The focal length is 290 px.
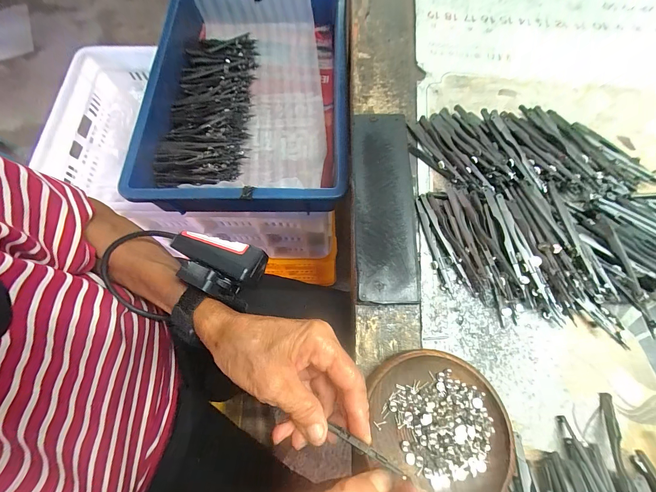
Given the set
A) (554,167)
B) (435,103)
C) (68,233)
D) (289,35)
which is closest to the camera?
(68,233)

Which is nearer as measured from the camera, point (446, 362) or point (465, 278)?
point (446, 362)

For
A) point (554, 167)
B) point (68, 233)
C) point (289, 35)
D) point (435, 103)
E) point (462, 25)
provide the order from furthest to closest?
point (289, 35), point (462, 25), point (435, 103), point (554, 167), point (68, 233)

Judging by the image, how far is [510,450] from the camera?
21.6 centimetres

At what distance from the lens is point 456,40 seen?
380 millimetres

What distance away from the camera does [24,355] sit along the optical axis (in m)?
0.183

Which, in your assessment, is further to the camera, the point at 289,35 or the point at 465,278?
the point at 289,35

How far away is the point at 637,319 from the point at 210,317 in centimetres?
37.4

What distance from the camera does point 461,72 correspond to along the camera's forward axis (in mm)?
362

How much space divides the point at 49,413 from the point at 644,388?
0.457 m

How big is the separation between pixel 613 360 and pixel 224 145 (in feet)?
1.600

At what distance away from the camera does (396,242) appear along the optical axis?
0.912 feet

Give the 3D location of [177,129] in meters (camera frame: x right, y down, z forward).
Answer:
(-0.222, -0.172, 0.425)

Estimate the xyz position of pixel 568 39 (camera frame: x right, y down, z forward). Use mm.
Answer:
(319, -275, 382)

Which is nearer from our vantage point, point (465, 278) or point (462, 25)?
point (465, 278)

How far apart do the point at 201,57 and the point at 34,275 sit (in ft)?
1.397

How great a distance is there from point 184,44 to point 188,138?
0.204 metres

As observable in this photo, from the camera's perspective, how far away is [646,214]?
0.275 meters

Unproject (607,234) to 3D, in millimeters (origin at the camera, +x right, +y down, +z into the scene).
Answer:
(253, -10, 261)

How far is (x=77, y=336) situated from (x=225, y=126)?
0.313m

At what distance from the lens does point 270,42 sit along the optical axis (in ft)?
1.702

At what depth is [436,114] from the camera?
328 mm

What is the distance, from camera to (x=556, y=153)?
0.289m
